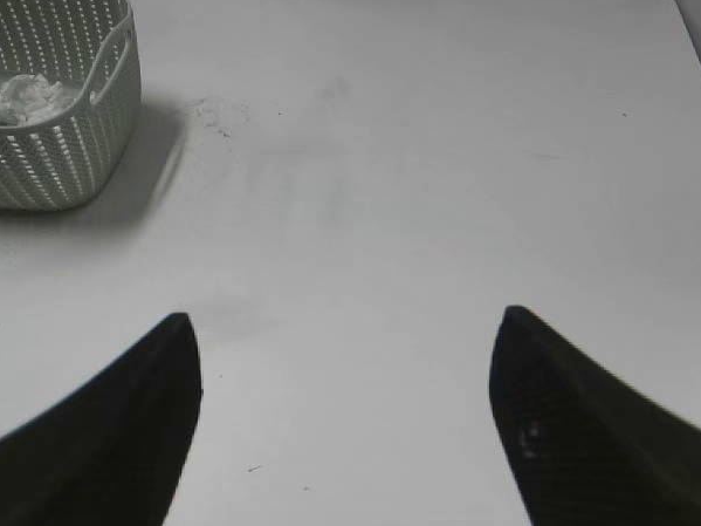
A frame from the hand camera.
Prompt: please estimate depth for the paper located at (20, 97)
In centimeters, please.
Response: 41.2 cm

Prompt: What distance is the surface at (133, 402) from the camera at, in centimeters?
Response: 8.9 cm

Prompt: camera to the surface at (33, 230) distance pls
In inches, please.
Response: 15.4 in

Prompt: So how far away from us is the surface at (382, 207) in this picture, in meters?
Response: 0.407 m

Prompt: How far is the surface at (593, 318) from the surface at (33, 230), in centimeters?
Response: 37.1 cm

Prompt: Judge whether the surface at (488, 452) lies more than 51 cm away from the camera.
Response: No

